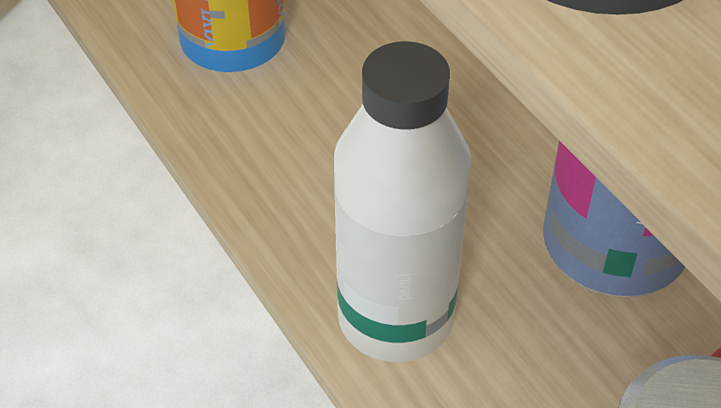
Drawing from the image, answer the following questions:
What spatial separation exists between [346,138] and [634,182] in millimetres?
210

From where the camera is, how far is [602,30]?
0.264 m

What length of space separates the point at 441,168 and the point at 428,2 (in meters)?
0.152

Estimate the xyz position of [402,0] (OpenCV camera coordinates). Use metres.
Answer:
(0.023, -0.110, 0.657)

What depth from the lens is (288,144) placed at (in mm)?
590

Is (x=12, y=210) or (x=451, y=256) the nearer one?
(x=451, y=256)

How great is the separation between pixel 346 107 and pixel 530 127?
3.59 inches

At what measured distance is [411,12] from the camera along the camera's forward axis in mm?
650

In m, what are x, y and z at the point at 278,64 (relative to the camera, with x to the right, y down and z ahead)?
(-0.042, -0.072, 0.625)

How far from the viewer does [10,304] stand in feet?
1.784

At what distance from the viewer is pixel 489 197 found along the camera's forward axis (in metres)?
0.569

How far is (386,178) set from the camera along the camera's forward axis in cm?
42.9

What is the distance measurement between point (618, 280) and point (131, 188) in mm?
234

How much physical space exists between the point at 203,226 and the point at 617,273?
19.2cm

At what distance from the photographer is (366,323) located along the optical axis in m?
0.495

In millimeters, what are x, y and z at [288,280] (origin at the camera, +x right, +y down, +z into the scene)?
(-32, 34, 539)

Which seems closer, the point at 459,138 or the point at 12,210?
the point at 459,138

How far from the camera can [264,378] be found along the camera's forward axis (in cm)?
52.0

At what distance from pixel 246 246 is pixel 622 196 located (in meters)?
0.323

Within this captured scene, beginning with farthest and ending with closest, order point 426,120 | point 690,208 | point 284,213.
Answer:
1. point 284,213
2. point 426,120
3. point 690,208

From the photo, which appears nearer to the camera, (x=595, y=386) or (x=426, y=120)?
(x=426, y=120)

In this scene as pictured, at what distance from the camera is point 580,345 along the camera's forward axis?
517mm

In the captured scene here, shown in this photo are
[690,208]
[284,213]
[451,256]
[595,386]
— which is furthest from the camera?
[284,213]
